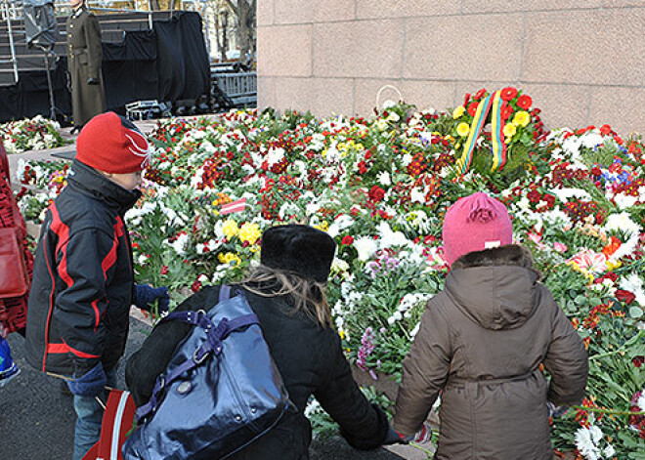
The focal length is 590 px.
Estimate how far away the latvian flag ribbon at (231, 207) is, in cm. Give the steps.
Edge pixels: (219, 213), (245, 202)
Physical size: about 19.7 cm
Size in the image = sqrt((245 - 219)^2 + (213 - 202)^2) = 28 px
Depth = focal length * physical size / size in the image = 590 * 19.7 / 28 = 415.1 cm
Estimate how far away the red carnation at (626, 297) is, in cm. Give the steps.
Edge pixels: (614, 292), (634, 300)
Physical size: about 10.2 cm
Size in the image = sqrt((634 - 614)^2 + (300 - 292)^2) = 22 px
Depth = focal length * physical size / size in the image = 590 * 10.2 / 22 = 273.5 cm
